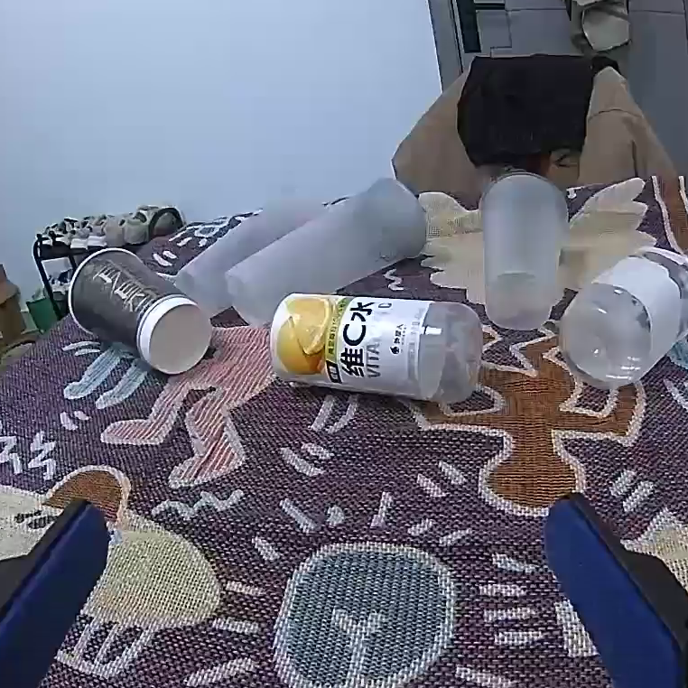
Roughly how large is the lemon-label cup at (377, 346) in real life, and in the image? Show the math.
Physical size ~ 13.6 cm
Endpoints: (268, 337), (481, 356)
Size in the image = sqrt((481 - 268)**2 + (356 - 337)**2) = 214 px
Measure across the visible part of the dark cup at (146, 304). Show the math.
Physical size ~ 6.7 cm
Endpoints: (118, 344), (165, 278)
Size in the image = sqrt((165 - 118)**2 + (344 - 278)**2) = 81 px
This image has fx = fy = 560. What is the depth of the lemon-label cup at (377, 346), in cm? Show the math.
Distance from the camera = focal length * physical size / size in the image = 560 * 13.6 / 214 = 35.6 cm
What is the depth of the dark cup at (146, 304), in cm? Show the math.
Distance from the camera = focal length * physical size / size in the image = 560 * 6.7 / 81 = 46.3 cm
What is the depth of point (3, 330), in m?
2.41
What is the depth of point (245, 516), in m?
0.29
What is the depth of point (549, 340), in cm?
38.3
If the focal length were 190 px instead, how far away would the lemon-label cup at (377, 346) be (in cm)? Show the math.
Distance from the camera = focal length * physical size / size in the image = 190 * 13.6 / 214 = 12.1 cm
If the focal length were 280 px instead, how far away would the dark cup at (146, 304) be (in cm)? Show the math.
Distance from the camera = focal length * physical size / size in the image = 280 * 6.7 / 81 = 23.2 cm
